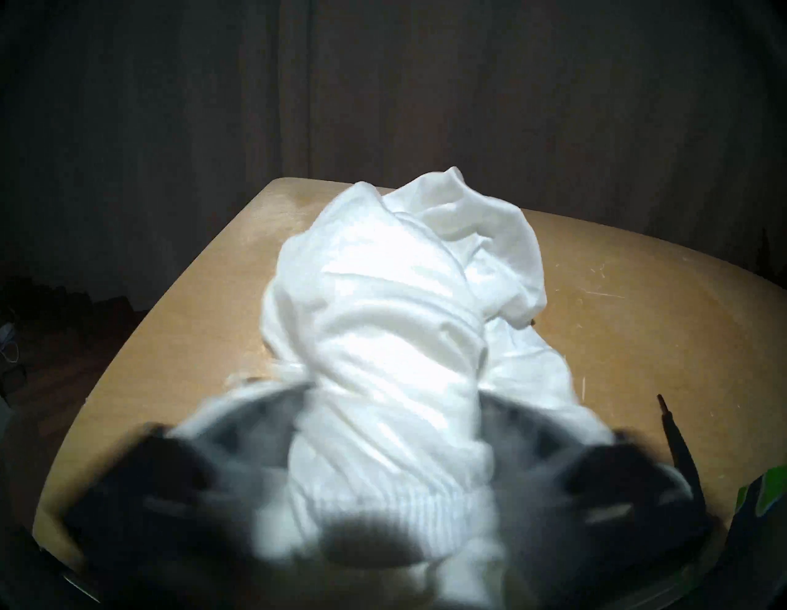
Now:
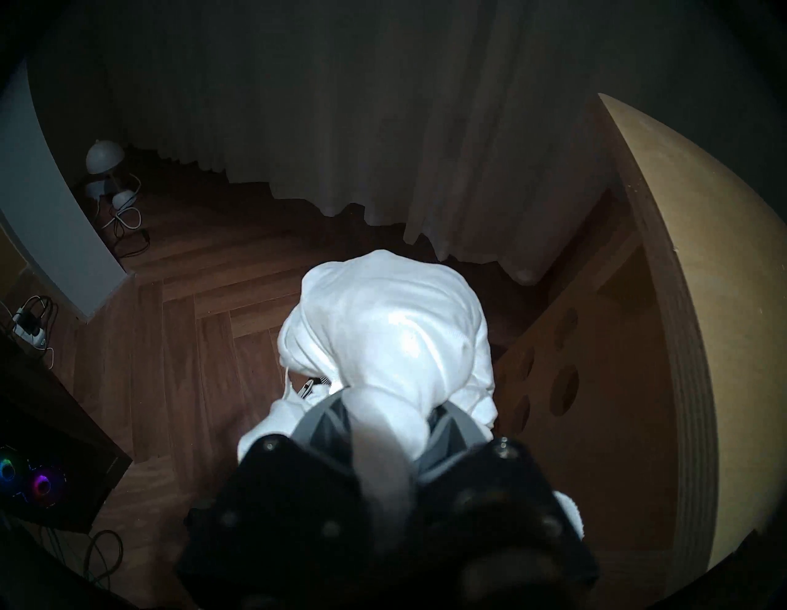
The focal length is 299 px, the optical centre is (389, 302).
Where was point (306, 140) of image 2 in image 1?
[150, 251]
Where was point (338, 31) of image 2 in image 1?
[154, 147]
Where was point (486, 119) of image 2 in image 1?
hidden
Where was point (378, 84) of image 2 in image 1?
[201, 189]
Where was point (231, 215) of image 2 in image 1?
[93, 337]
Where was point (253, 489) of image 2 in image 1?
on the gripper
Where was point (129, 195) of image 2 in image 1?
[10, 327]
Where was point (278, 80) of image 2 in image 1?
[114, 200]
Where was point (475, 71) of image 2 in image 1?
[281, 163]
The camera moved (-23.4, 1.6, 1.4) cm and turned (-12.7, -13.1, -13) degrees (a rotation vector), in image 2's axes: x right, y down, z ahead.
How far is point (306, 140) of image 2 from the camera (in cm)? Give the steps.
Match in image 1: (150, 251)
Lens distortion: too large to triangulate
Estimated depth ≈ 103.1 cm
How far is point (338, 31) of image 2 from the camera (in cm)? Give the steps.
Match in image 1: (154, 147)
Lens distortion: too large to triangulate
Estimated depth ≈ 72.3 cm
